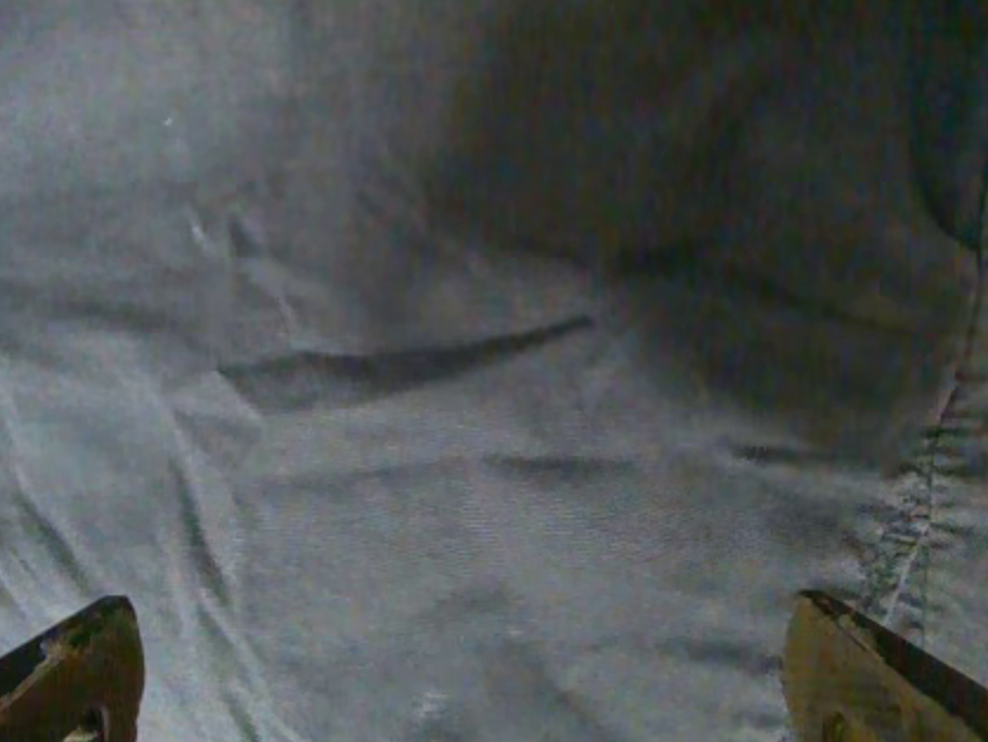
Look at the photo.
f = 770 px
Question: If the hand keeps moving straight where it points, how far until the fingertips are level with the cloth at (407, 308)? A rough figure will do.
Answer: roughly 7 cm

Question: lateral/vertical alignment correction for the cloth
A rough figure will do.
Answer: left: 1 cm, up: 2 cm

